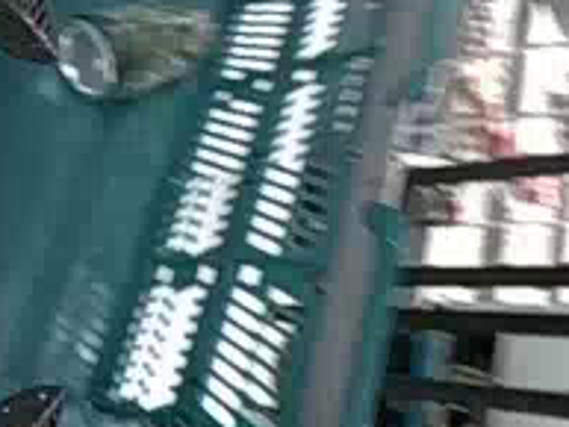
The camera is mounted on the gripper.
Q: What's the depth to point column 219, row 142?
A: It's about 55.4 cm away.
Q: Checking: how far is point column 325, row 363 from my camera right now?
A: 38.5 cm, roughly.
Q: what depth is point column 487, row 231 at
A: Somewhere near 304.7 cm.
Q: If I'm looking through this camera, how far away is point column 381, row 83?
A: It's roughly 45.6 cm from the lens.
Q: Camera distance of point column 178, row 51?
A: It's about 51.6 cm away.
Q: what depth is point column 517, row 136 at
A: It's about 209.7 cm away.
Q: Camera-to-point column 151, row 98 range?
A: Close to 57.1 cm.
